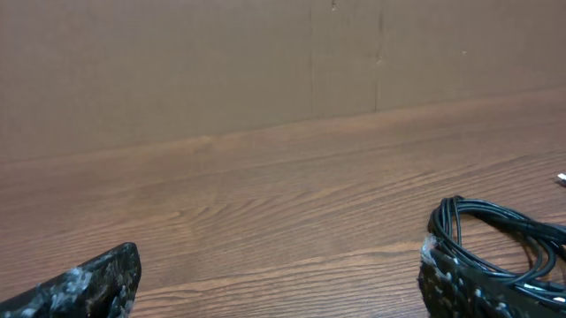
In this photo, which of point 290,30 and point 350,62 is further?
point 350,62

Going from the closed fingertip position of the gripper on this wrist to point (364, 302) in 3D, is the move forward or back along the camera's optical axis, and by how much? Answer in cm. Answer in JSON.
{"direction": "forward", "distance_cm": 16.2}

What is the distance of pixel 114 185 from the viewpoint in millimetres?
469

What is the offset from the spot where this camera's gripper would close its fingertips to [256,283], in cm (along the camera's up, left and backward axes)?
(-8.9, 2.6, -18.9)

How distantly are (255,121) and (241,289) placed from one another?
15.78 inches

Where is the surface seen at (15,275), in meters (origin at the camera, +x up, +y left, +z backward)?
(-0.130, 0.302, -0.321)

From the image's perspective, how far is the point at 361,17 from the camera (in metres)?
0.557

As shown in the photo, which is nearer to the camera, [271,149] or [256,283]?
[256,283]

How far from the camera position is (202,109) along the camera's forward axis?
0.593 m

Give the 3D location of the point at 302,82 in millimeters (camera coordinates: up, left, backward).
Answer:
(160, -39, -598)

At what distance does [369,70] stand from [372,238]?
0.407m

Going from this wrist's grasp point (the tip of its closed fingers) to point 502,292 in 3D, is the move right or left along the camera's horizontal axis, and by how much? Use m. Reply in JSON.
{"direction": "right", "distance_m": 0.051}

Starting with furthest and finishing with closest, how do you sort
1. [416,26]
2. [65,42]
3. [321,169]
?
[416,26] → [65,42] → [321,169]

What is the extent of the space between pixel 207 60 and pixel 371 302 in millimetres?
490

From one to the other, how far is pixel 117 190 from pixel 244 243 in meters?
0.256

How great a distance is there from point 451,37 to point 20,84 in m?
0.848

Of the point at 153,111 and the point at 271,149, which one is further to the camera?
the point at 153,111

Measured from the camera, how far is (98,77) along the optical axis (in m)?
0.534

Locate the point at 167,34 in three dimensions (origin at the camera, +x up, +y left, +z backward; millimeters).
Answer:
(229, 212, -519)

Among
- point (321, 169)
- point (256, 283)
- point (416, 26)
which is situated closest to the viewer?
point (256, 283)

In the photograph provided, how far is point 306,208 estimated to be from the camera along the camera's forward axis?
376 mm

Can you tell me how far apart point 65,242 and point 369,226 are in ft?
1.246

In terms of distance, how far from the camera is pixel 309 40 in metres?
0.562

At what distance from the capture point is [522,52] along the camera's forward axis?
643 mm

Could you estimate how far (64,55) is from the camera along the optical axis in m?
0.509

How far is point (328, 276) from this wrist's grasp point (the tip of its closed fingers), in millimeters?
211

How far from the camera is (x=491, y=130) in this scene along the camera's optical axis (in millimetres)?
523
